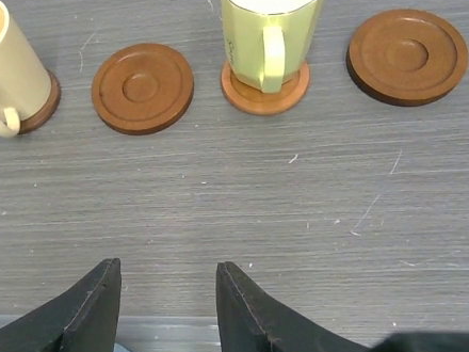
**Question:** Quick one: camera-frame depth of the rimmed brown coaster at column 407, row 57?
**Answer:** About 41.0 centimetres

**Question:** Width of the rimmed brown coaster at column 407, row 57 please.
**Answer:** About 10.7 centimetres

